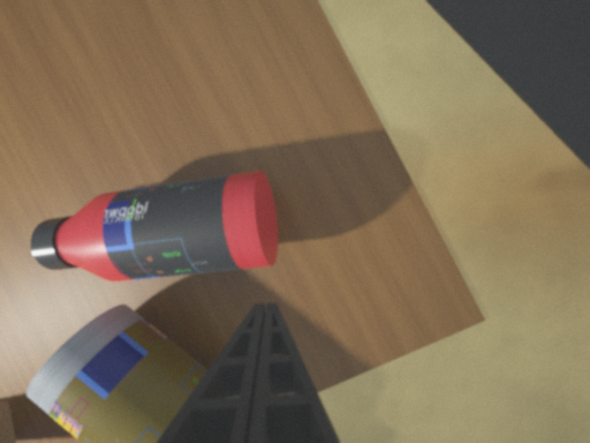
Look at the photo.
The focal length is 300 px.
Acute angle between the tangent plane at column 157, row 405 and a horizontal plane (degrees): 47
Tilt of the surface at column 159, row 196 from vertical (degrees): 44
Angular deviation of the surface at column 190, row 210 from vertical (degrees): 69
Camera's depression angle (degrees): 82
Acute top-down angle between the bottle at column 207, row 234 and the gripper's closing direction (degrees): 5
